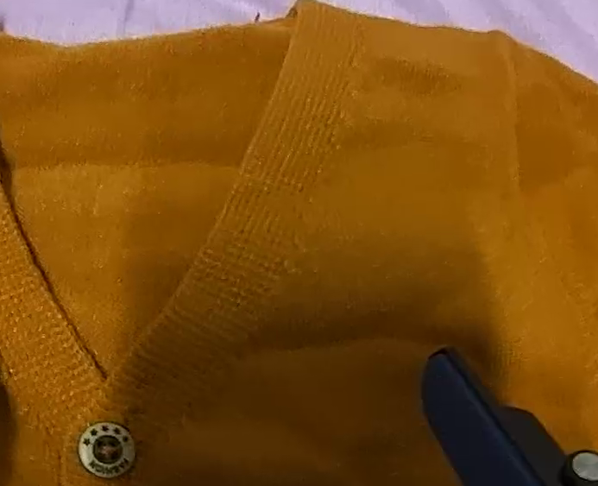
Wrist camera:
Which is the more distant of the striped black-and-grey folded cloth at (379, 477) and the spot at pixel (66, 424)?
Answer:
not in this picture
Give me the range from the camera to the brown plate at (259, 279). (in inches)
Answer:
not visible
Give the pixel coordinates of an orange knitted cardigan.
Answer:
(207, 243)
